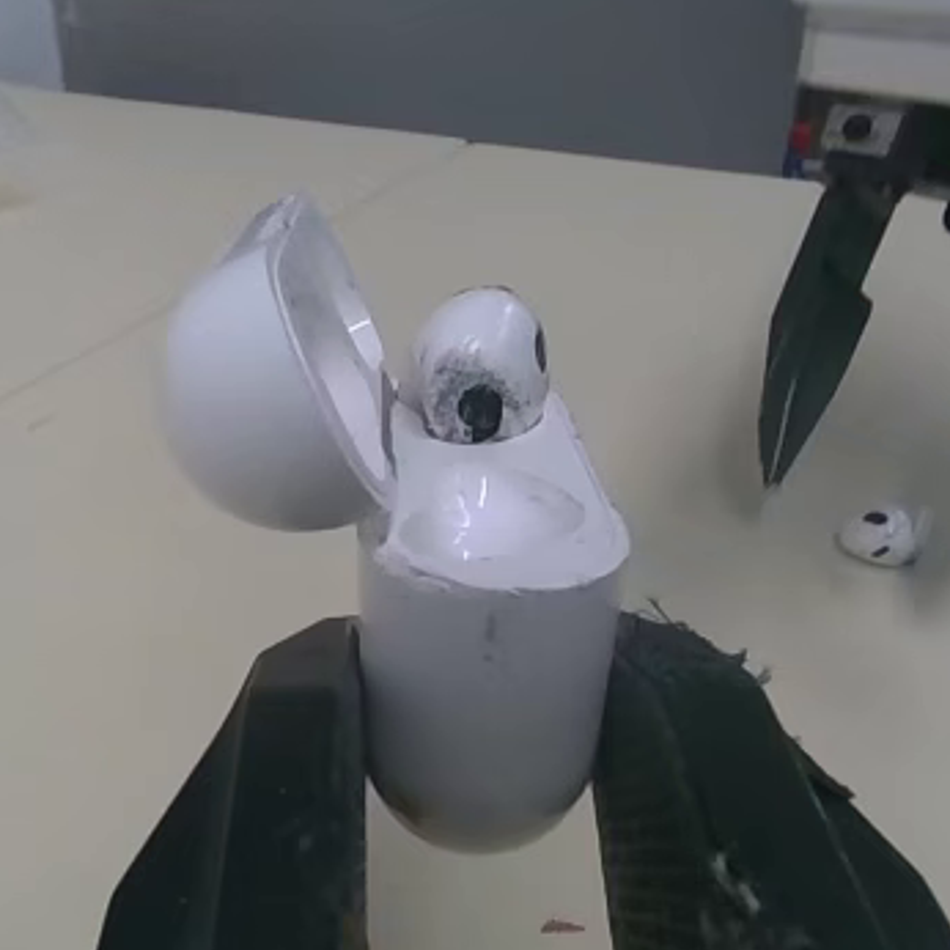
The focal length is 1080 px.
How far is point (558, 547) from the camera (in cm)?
7.6
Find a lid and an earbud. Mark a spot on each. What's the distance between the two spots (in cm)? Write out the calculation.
Lid: pixel (273, 383), depth ≈ 7.3 cm
Earbud: pixel (481, 383), depth ≈ 8.1 cm
Difference across the image ≈ 1.5 cm
Depth difference = 8.1 - 7.3 = 0.8 cm
Straight-line distance = sqrt(difference across the image^2 + depth difference^2) = sqrt(1.5^2 + 0.8^2) = 1.7 cm
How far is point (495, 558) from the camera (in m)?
0.074
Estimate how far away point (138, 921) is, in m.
0.064
